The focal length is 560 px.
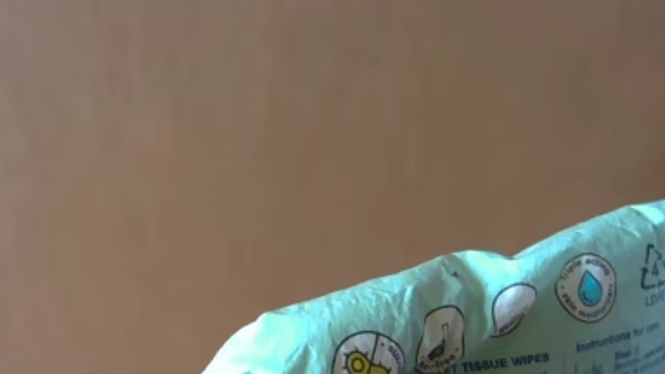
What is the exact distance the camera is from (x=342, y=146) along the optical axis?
23.6 centimetres

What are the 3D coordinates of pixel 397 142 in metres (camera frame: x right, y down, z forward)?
(0.026, -0.018, 0.231)

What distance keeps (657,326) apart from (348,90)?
0.14 m

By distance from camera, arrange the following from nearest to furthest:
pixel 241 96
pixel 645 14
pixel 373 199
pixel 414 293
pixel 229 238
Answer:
pixel 414 293, pixel 645 14, pixel 241 96, pixel 373 199, pixel 229 238

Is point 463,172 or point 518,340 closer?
point 518,340

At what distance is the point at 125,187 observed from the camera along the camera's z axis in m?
0.27

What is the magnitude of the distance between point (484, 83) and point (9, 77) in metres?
0.19

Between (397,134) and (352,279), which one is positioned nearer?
(397,134)

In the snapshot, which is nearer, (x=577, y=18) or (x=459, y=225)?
(x=577, y=18)

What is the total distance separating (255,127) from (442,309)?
158 mm

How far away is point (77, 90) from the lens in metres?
0.23

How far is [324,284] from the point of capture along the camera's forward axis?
317mm

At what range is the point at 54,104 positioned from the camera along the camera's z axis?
9.31 inches

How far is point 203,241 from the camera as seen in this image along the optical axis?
0.978ft

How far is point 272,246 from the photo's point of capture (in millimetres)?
295

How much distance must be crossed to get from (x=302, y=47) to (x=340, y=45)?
0.045 feet

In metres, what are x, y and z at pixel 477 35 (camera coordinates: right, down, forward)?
(0.049, -0.051, 0.192)

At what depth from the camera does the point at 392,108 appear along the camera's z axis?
0.716 feet

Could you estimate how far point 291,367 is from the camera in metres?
0.08

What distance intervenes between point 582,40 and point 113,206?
224 mm

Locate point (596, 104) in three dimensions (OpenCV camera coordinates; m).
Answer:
(0.096, -0.030, 0.206)

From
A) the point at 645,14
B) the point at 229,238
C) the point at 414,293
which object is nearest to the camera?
the point at 414,293

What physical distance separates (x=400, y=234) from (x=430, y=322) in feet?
0.61
